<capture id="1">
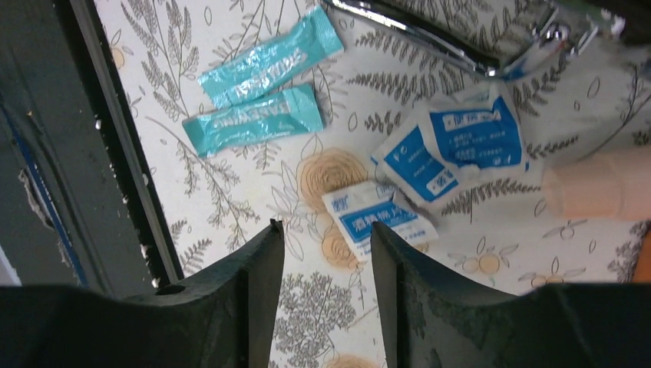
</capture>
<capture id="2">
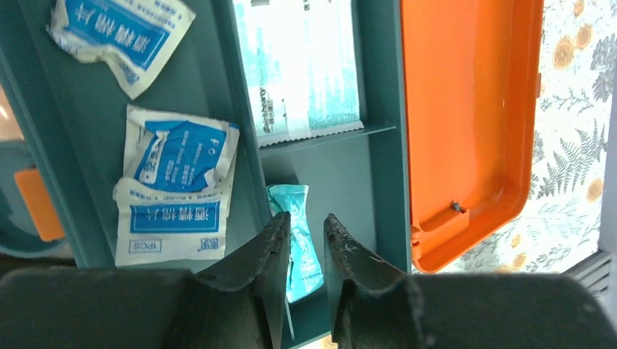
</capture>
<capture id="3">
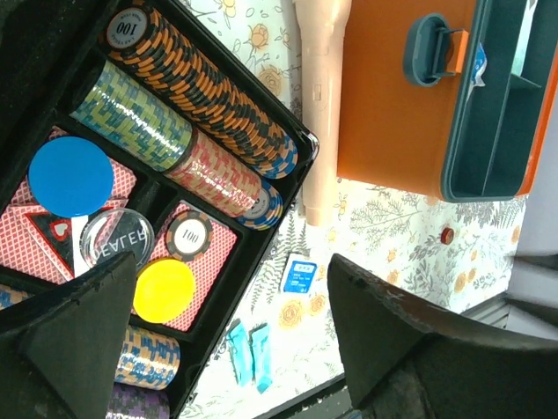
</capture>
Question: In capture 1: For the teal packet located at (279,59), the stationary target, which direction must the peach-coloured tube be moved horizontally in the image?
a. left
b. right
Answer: a

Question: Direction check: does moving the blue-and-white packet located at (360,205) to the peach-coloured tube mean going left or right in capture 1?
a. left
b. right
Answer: b

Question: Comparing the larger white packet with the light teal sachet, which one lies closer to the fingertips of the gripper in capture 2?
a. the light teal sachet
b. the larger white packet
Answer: a

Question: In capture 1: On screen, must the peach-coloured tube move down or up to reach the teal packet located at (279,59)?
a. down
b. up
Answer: b

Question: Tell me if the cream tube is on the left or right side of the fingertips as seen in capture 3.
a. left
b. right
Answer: b

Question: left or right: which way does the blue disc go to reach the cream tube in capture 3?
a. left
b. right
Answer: b

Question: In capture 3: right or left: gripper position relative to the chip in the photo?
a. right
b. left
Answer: a

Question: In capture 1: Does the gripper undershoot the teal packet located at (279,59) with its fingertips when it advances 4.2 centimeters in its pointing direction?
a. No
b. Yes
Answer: b

